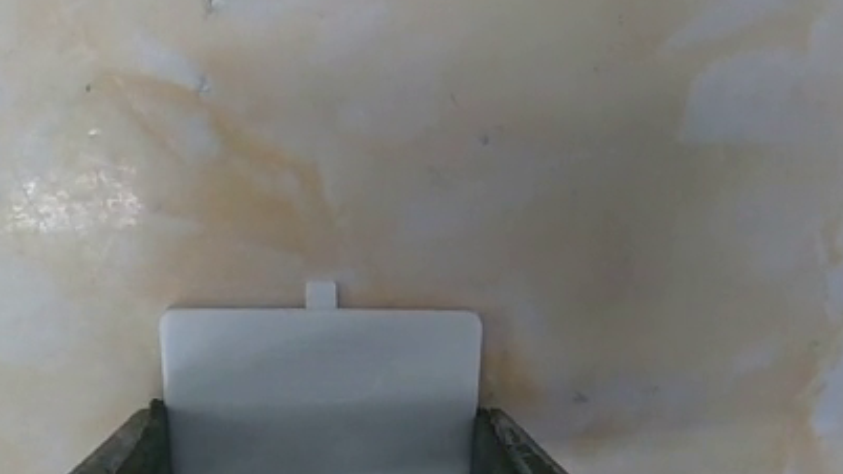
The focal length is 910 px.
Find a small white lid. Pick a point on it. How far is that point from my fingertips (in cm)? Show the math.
Where the fingertips would meet: at (326, 433), depth ≈ 14.9 cm
Small white lid: at (321, 386), depth ≈ 14.5 cm
Ahead = object depth − fingertip depth = 14.5 − 14.9 = -0.4 cm
Right of the fingertips ≈ -0.1 cm
Down from the fingertips ≈ -0.8 cm
Straight-line distance = √(ahead² + right² + down²) = √((-0.4)² + (-0.1)² + (-0.8)²) = 0.9 cm
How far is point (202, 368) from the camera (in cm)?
14.4
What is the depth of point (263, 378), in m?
0.144
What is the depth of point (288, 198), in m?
0.131
